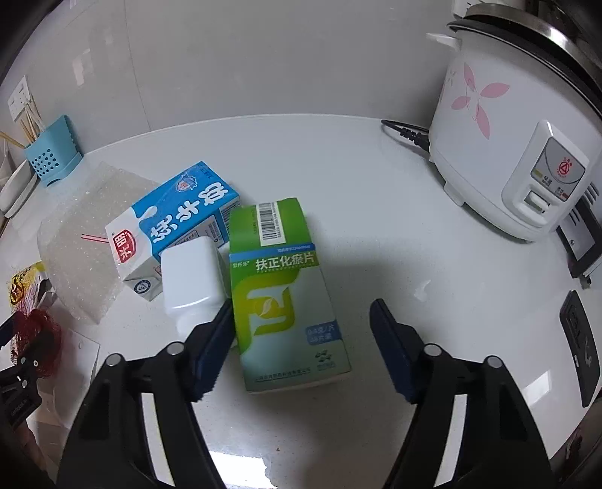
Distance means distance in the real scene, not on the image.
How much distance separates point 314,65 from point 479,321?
38.4cm

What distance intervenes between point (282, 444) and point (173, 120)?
47.3 cm

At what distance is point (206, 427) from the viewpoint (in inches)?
4.08

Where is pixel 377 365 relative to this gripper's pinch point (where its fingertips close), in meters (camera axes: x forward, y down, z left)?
(0.005, 0.043, -0.046)

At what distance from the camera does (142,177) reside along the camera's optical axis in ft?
0.766

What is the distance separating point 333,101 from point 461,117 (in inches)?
8.66

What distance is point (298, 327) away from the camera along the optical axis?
103 millimetres

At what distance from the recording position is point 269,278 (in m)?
0.119

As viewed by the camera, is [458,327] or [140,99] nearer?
[458,327]

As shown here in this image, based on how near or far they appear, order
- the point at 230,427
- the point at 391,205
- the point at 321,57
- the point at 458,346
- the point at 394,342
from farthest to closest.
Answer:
the point at 321,57 → the point at 391,205 → the point at 458,346 → the point at 230,427 → the point at 394,342

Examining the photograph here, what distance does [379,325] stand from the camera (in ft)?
0.315

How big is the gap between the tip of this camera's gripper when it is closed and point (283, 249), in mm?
37

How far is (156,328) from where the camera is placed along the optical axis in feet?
0.462

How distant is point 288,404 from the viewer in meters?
0.119

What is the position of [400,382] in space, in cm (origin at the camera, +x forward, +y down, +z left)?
(6.6, 4.8, -3.2)

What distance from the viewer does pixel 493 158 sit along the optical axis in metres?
0.152

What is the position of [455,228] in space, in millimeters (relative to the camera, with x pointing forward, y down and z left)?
(208, -18, -156)

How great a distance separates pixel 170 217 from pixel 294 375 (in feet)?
0.449

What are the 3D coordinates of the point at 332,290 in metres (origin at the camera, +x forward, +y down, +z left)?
(0.167, 0.033, -0.018)

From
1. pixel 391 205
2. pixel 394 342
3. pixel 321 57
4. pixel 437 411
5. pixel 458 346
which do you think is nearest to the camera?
pixel 437 411

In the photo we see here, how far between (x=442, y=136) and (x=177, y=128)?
16.42 inches

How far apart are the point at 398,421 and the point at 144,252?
0.205 m

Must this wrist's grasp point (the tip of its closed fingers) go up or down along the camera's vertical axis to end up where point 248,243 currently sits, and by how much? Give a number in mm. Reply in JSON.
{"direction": "up", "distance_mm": 38}

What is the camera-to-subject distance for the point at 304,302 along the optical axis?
111 mm

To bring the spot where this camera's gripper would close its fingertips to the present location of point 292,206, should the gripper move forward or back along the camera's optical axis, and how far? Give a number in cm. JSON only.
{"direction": "forward", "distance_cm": 2.8}

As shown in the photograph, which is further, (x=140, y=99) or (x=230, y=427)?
(x=140, y=99)
